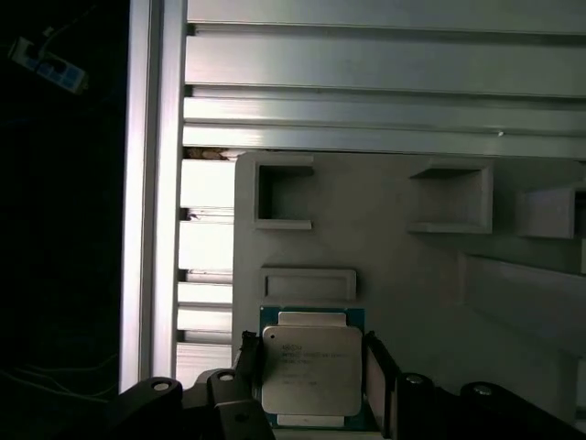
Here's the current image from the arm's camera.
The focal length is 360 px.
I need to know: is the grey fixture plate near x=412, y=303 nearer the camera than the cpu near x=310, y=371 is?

no

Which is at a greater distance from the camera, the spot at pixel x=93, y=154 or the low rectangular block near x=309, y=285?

the spot at pixel x=93, y=154

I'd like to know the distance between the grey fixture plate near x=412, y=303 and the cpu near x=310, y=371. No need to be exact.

10 centimeters

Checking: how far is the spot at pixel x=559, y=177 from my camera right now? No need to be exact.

23 centimeters

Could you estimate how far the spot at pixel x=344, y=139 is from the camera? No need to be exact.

23 centimeters

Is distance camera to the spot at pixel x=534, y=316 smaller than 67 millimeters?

no

